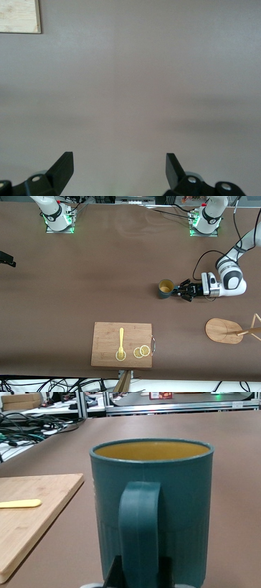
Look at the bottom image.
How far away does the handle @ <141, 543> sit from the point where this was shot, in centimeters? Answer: 12.9 cm
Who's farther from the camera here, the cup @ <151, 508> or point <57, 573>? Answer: Point <57, 573>
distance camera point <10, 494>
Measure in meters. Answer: 0.558 m
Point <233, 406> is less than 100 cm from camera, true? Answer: No
